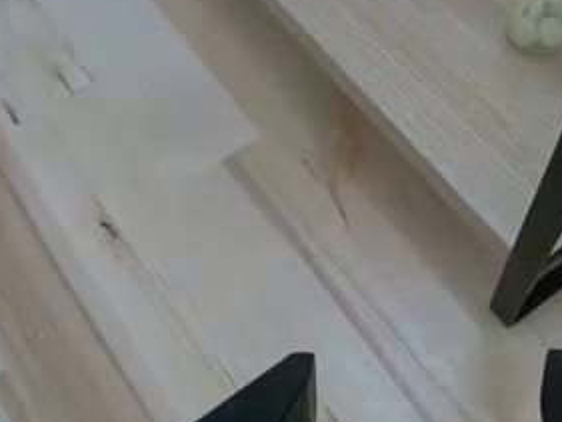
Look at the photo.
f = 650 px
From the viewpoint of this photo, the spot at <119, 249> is 27 centimetres away.
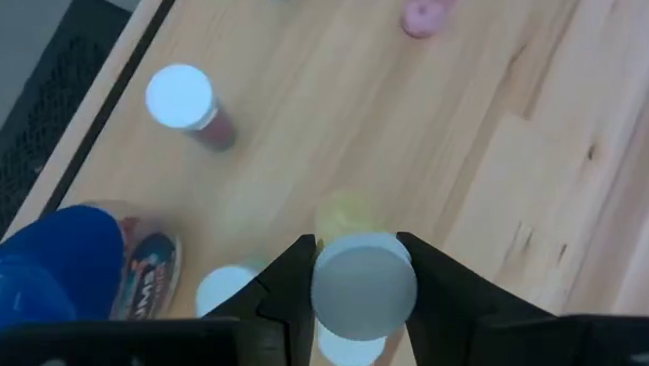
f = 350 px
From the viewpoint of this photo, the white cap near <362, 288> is 8 centimetres away.
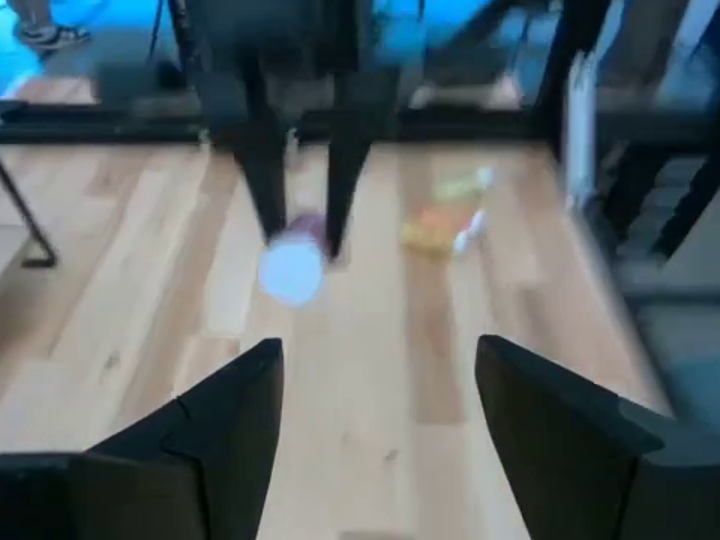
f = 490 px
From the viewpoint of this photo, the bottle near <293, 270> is 20 centimetres away.
